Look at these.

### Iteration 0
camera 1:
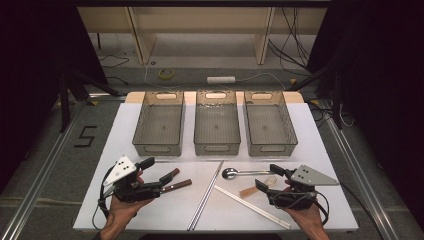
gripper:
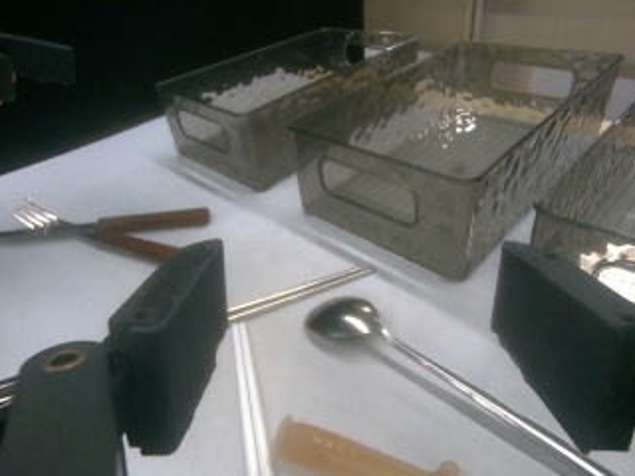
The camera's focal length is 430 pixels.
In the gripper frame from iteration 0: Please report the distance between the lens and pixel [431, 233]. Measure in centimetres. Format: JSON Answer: {"answer_cm": 26.9}

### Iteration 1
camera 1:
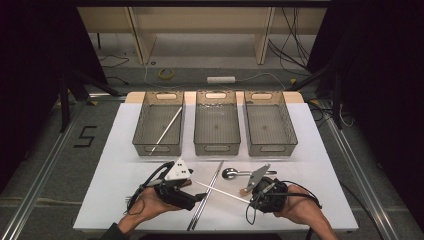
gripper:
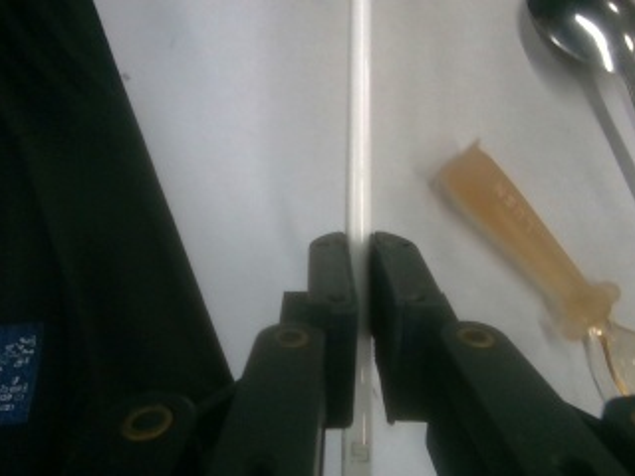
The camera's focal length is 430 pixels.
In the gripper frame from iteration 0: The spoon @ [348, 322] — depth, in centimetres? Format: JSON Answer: {"answer_cm": 25.4}
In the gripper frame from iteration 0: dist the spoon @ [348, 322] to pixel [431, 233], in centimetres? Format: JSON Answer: {"answer_cm": 7.6}
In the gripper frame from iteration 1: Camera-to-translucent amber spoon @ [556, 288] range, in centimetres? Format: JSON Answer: {"answer_cm": 15.3}
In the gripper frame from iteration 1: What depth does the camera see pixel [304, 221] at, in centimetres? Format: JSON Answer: {"answer_cm": 16.4}
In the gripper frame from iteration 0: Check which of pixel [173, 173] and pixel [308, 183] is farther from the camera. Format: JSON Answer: {"answer": "pixel [173, 173]"}
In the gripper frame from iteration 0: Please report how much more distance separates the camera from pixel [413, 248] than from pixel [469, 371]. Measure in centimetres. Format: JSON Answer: {"answer_cm": 6.2}
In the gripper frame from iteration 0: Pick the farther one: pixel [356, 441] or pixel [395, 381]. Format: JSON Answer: {"answer": "pixel [395, 381]"}
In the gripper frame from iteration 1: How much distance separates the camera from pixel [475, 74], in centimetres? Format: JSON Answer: {"answer_cm": 16.7}
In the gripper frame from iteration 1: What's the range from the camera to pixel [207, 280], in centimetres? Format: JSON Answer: {"answer_cm": 16.3}
